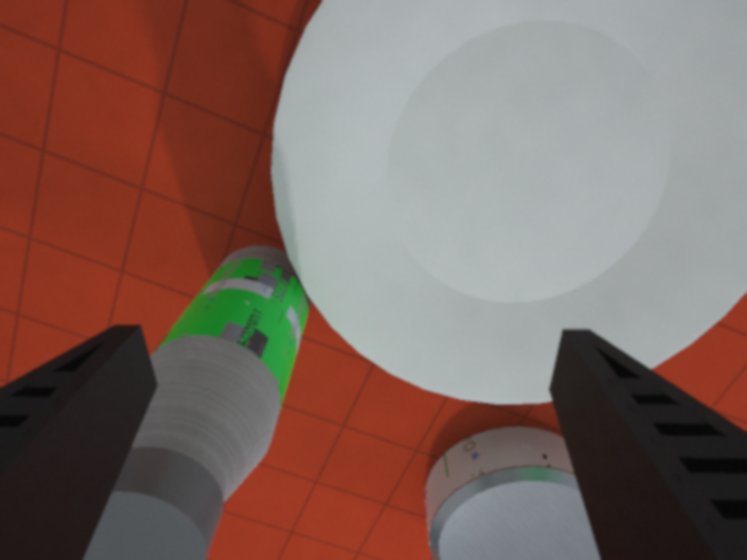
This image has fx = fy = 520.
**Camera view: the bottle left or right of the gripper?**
Should be left.

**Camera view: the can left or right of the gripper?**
Should be right.

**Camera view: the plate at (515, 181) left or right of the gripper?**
Should be right.

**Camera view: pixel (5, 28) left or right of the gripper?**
Should be left.

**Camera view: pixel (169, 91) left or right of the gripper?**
Should be left.

